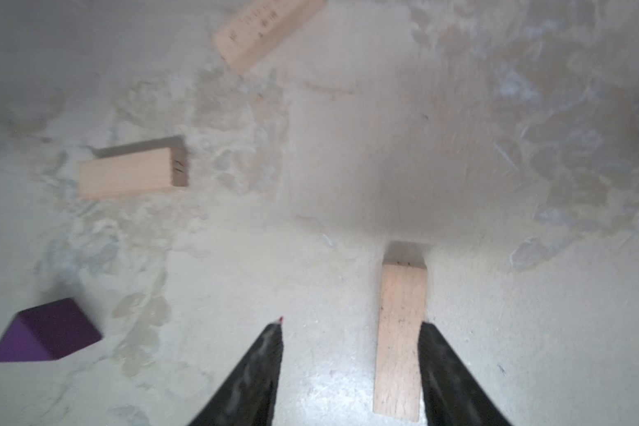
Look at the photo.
Operator: Lateral shift needed to align the end effector with the plain wood block at pixel 145,171 in mm? A rough figure will do.
Robot: left 134
Operator: What's the distance from my viewpoint to the plain wood block at pixel 145,171 in mm? A rough figure will do. Digits only.
Robot: 185
